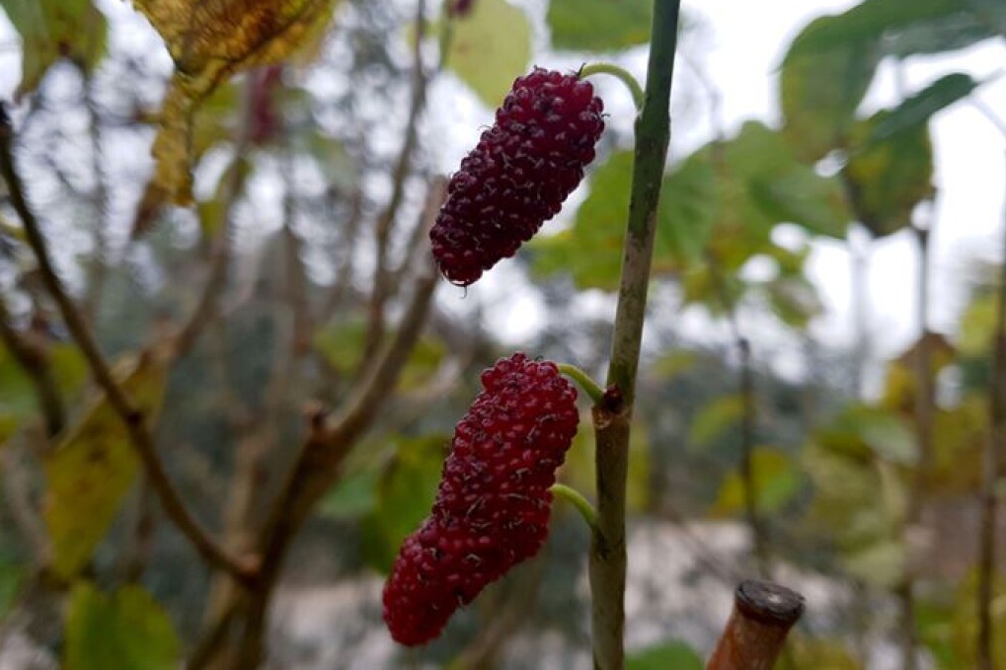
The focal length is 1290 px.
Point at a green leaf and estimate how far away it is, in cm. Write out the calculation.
Pixel: (97, 467)
Opposite edges: (51, 565), (150, 353)
Size in pixels = √((150 - 51)² + (565 - 353)²) = 234 px
Real size ≈ 5.6 cm
Distance = focal length · real size / size in pixels = 1290 · 5.6 / 234 = 30.9 cm
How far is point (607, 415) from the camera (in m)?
0.178
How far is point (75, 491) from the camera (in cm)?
30.6
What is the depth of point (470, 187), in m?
0.191
